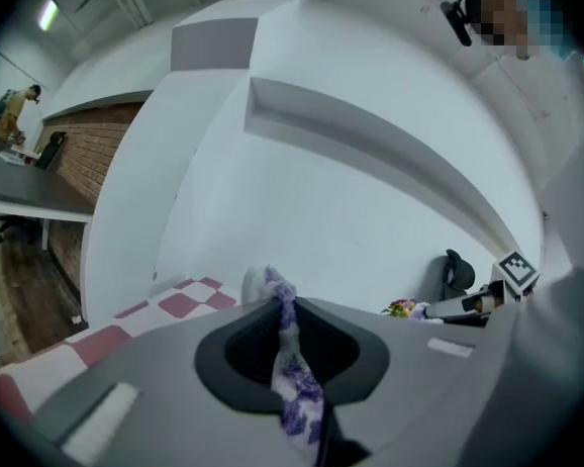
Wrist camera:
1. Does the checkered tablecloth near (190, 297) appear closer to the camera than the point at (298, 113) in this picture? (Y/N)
Y
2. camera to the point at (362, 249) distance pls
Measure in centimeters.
54.5 centimeters
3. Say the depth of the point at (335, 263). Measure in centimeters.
53.9 centimeters
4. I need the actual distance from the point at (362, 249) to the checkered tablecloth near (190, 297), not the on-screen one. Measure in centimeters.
56.7 centimeters
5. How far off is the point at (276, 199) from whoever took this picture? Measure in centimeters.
53.4 centimeters
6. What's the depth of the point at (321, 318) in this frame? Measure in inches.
3.0 inches
